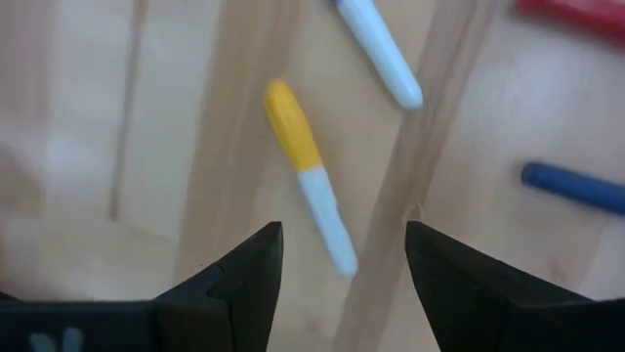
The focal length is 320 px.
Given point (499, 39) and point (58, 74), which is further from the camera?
point (58, 74)

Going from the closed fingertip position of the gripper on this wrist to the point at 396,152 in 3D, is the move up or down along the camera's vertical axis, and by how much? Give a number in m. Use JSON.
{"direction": "up", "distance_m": 0.029}

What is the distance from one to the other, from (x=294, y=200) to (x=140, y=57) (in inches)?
3.78

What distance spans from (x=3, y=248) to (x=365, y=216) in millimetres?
205

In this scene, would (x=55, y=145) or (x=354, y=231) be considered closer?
(x=354, y=231)

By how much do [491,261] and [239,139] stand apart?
105mm

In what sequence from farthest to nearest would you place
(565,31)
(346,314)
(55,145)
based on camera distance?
1. (55,145)
2. (346,314)
3. (565,31)

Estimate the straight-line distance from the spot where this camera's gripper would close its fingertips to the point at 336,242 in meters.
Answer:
0.024

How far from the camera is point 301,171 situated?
13.2 cm

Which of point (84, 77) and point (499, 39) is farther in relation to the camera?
point (84, 77)

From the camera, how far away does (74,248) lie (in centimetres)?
16.7

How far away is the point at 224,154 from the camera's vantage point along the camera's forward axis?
14.1 cm

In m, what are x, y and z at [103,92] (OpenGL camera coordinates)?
(-0.100, 0.041, -0.150)

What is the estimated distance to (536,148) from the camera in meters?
0.113

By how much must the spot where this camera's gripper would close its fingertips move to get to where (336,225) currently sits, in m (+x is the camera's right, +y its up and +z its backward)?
(-0.001, -0.001, -0.022)

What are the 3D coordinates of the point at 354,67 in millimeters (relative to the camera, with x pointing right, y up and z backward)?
(16, 43, -123)

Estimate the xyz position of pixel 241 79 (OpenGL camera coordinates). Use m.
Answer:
(-0.030, 0.042, -0.134)

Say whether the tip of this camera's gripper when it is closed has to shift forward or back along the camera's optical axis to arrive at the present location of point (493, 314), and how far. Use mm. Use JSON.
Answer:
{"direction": "back", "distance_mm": 47}

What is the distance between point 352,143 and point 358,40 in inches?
1.55

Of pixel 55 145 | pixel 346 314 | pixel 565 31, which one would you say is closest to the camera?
pixel 565 31

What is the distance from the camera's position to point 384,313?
0.442 feet

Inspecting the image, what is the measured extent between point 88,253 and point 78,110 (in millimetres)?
74

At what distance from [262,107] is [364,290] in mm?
90

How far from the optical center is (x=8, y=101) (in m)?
0.163

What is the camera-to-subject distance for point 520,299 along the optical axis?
2.26 inches

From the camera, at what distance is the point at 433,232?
0.309ft

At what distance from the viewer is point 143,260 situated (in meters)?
0.158
